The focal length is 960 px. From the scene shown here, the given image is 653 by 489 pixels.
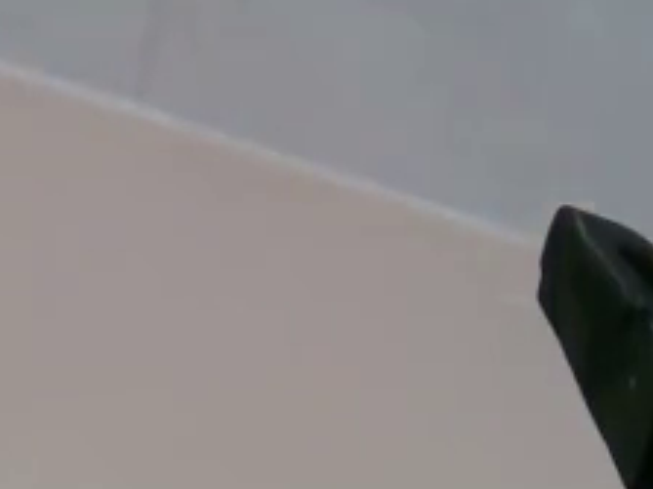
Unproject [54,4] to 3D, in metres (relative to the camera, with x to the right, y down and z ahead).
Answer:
(-0.253, -0.224, 0.862)

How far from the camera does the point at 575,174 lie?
84.8 centimetres

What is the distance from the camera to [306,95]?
0.855 meters

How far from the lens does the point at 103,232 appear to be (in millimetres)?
594

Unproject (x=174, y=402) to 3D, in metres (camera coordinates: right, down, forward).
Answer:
(-0.080, 0.083, 0.490)

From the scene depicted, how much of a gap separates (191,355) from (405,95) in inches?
15.44

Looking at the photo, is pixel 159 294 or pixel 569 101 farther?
pixel 569 101

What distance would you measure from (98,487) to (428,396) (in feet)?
0.674

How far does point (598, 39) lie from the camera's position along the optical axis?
79.2 cm

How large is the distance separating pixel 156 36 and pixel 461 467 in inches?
20.01

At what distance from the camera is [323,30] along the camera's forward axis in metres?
0.826

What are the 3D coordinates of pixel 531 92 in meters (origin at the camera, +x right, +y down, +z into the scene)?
(0.158, -0.122, 0.821)

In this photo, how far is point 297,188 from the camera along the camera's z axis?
705 mm

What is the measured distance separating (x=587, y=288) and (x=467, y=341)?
498 millimetres

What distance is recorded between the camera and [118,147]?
0.684 metres

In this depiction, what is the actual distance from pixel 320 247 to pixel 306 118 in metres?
0.243

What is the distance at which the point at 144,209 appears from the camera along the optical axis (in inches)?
24.77

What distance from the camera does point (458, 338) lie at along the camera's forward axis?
61.0cm

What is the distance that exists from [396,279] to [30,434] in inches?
11.11
